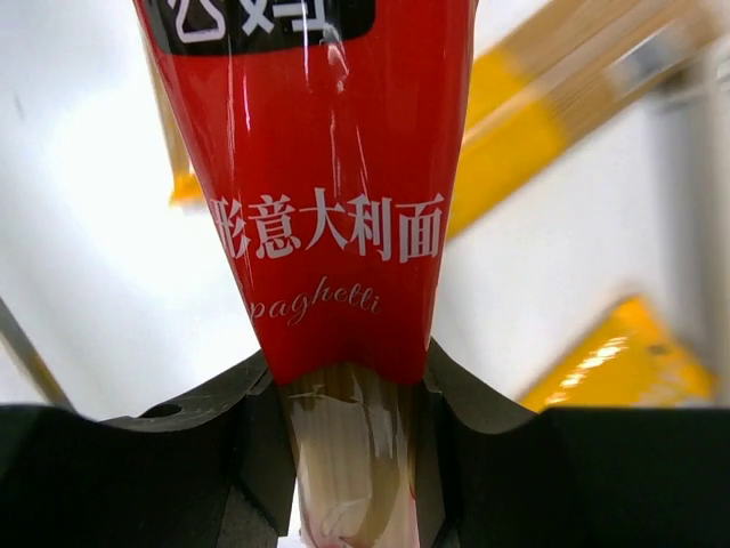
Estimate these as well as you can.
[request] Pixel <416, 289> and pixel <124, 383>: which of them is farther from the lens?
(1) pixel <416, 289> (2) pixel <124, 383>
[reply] 2
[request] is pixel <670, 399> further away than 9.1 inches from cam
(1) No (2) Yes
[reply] 2
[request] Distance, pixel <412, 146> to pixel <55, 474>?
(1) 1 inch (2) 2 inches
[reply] 2
